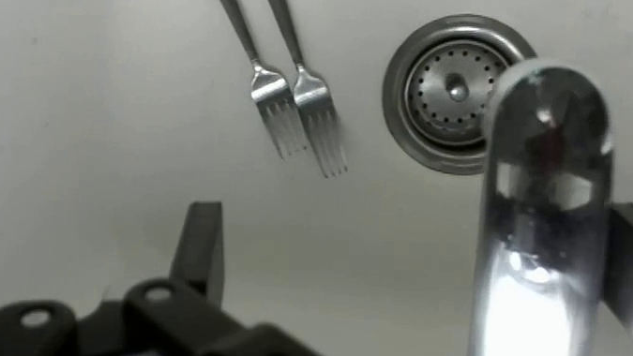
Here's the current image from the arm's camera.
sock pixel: not in frame
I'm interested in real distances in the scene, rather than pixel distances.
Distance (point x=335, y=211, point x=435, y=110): 10.4 cm
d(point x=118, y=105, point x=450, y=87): 24.5 cm
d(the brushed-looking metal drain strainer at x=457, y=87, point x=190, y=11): 20.2 cm
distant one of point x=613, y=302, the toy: no toy visible
